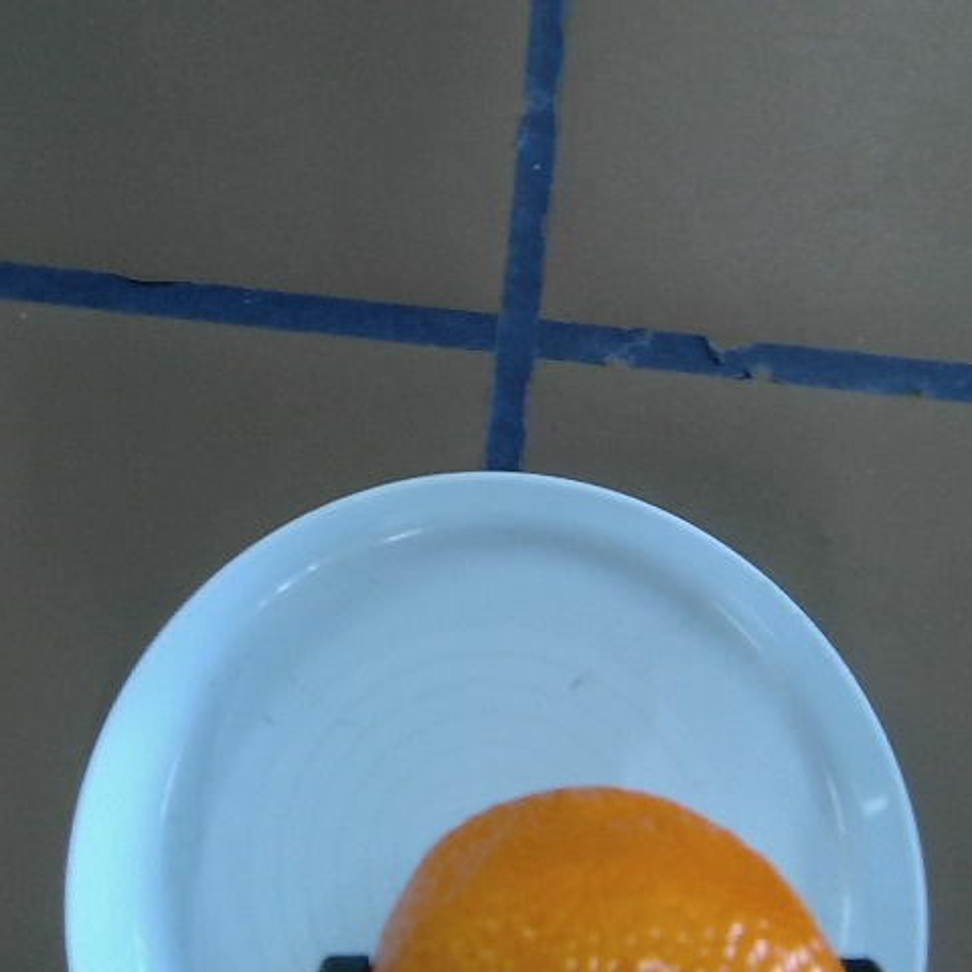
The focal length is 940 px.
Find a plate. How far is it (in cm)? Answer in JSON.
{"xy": [440, 646], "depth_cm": 22.3}
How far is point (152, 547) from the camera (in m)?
0.23
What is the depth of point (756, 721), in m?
0.22
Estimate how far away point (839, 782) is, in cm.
21.4
